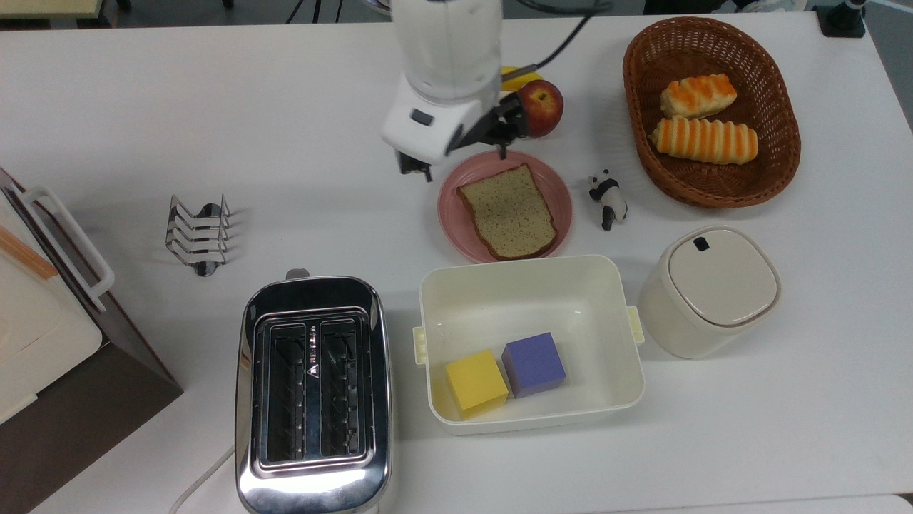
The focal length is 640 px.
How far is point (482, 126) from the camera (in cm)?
63.3
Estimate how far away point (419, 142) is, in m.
0.565
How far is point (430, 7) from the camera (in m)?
0.453
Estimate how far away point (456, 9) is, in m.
0.454
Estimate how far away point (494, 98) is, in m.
0.592
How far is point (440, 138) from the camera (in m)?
0.562
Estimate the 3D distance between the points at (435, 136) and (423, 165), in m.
0.157
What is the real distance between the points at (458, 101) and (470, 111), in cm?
1.5
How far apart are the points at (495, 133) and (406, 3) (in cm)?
26.6
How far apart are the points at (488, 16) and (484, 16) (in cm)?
0.5
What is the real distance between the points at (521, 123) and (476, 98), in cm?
14.1
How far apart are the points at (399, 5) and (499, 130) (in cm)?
28.2
